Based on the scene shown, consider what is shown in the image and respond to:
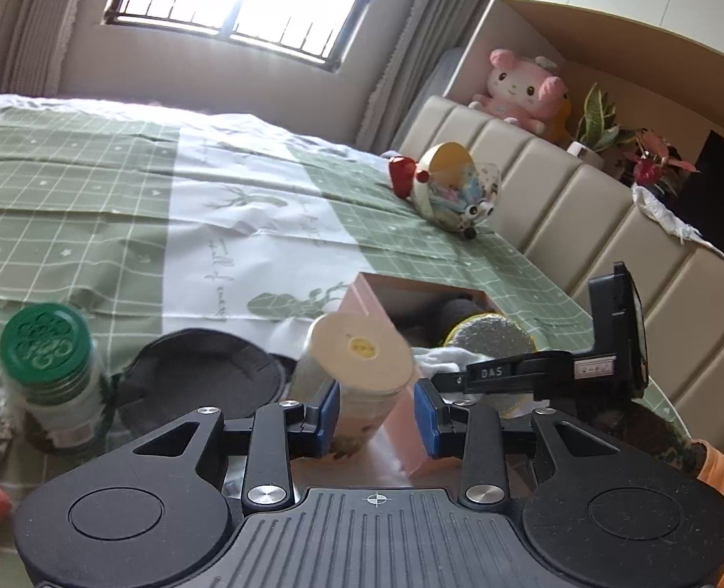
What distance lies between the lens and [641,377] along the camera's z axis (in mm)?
185

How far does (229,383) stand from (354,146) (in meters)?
2.065

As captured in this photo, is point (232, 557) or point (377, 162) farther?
point (377, 162)

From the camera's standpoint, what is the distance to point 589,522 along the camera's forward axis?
46 millimetres

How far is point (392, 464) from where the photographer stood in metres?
0.282

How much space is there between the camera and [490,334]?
37.3 cm

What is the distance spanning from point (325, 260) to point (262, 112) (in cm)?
170.2

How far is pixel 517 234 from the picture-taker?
0.948 meters

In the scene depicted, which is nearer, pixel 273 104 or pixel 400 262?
pixel 400 262

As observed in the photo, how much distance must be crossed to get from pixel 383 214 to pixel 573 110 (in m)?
1.275

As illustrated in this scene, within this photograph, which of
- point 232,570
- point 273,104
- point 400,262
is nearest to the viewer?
point 232,570

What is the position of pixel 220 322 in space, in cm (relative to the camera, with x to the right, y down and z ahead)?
(-13.6, 2.7, 33.7)

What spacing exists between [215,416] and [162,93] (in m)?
2.039

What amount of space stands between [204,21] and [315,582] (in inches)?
85.72

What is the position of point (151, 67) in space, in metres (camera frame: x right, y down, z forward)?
(-1.077, -1.145, 1.397)

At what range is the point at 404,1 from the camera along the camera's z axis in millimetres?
1655

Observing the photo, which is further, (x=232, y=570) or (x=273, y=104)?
(x=273, y=104)

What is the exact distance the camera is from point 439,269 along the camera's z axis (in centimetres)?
65.4

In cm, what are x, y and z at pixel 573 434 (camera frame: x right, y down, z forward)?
(5.2, 3.5, 7.6)

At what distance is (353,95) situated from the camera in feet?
6.443

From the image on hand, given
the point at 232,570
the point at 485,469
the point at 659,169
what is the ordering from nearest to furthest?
the point at 232,570 → the point at 485,469 → the point at 659,169

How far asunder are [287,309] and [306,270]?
9.4 cm

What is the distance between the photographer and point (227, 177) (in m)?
0.630
